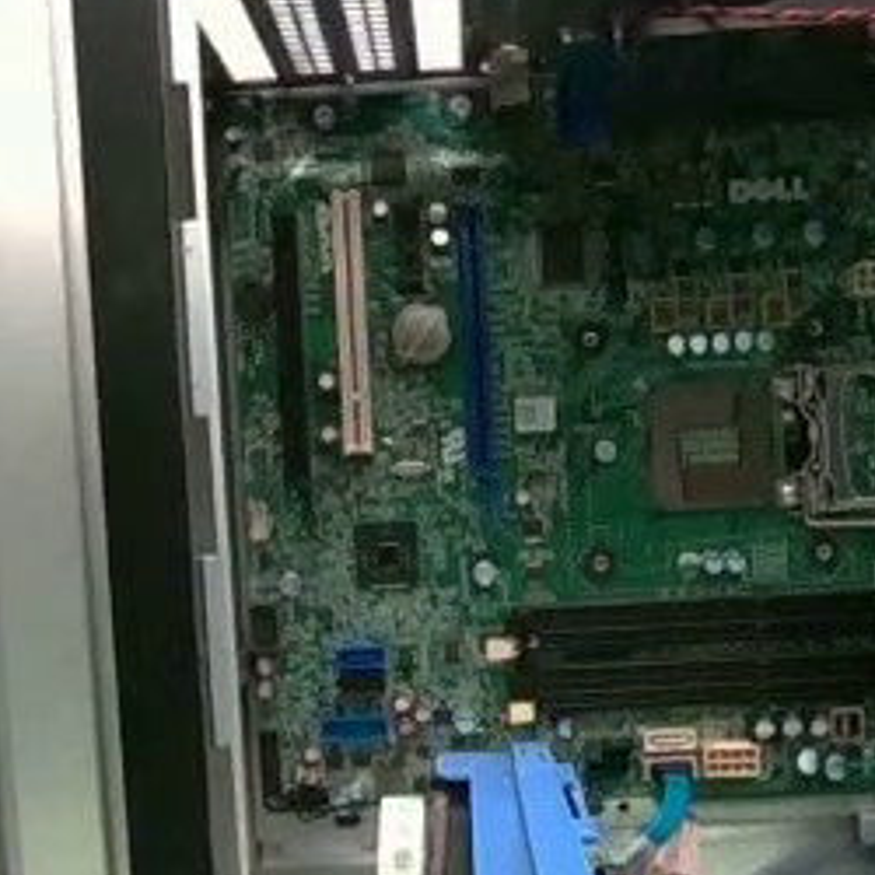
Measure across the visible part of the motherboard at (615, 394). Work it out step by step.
Physical size: about 21.4 cm
Edge pixels: (607, 142), (628, 789)
Apparent size = sqrt((628 - 607)^2 + (789 - 142)^2) = 647 px
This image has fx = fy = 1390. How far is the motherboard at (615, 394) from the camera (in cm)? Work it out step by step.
Depth = focal length * physical size / apparent size = 1390 * 21.4 / 647 = 46.0 cm
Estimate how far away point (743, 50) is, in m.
0.337
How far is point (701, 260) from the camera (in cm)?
45.6
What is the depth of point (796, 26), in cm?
31.9
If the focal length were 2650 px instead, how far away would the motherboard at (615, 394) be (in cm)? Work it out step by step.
Depth = focal length * physical size / apparent size = 2650 * 21.4 / 647 = 87.7 cm
